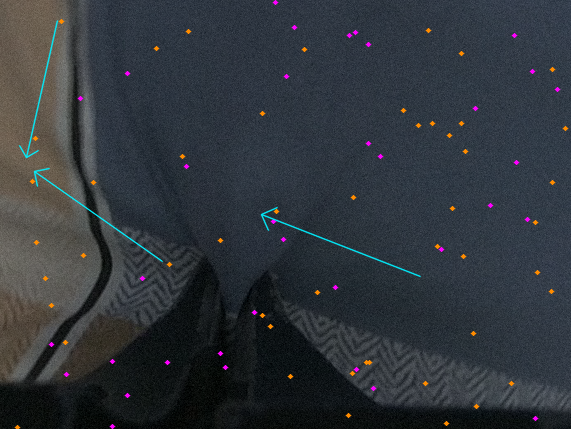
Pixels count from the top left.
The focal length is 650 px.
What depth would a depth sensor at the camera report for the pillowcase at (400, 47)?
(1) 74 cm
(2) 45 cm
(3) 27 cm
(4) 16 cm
(4) 16 cm

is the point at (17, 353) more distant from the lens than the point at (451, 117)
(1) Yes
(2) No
(2) No

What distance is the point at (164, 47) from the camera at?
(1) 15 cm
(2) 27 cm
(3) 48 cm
(1) 15 cm

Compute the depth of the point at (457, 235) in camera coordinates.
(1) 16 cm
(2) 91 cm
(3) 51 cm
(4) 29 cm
(1) 16 cm

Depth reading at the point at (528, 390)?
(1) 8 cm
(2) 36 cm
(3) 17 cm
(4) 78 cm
(3) 17 cm

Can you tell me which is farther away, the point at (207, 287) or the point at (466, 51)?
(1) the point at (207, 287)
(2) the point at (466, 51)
(2) the point at (466, 51)

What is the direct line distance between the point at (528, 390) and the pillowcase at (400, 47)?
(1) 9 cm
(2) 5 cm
(1) 9 cm

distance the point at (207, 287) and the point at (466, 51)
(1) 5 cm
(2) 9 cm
(2) 9 cm

